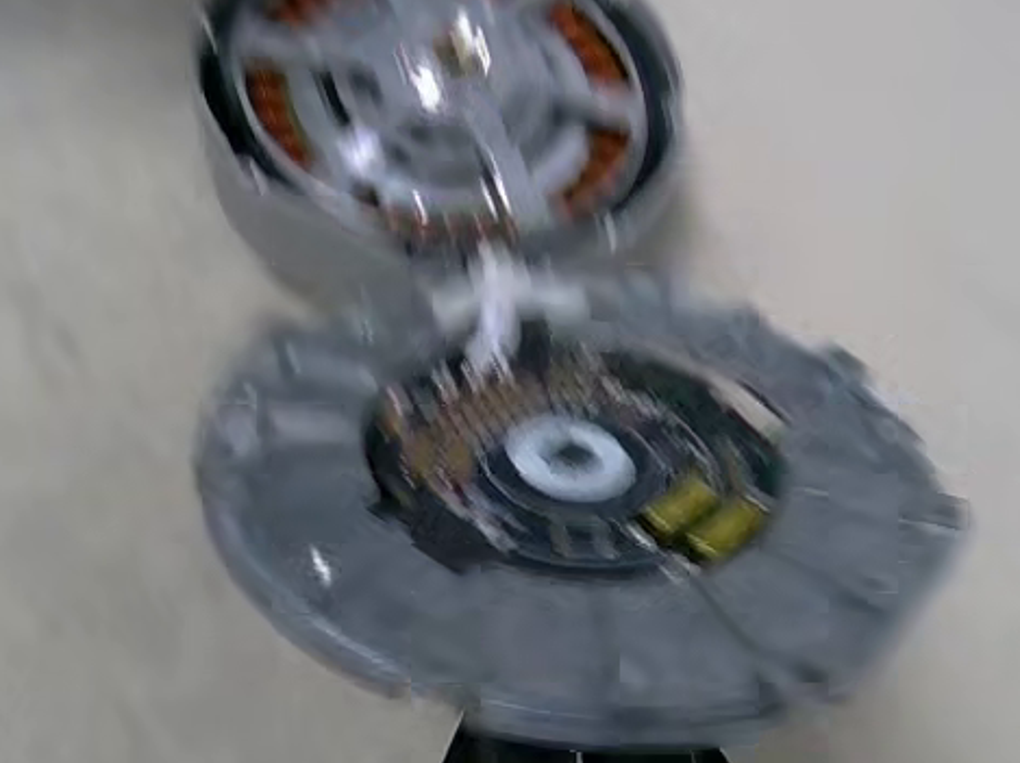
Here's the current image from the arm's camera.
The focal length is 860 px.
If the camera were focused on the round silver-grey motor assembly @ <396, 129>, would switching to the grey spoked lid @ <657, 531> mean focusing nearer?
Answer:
yes
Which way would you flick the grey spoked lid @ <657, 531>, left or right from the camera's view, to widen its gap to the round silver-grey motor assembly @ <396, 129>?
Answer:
right
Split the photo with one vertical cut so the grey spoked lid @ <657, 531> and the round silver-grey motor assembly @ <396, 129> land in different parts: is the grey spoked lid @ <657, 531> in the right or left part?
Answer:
right
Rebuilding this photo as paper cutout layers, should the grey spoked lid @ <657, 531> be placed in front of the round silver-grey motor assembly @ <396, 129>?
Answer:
yes
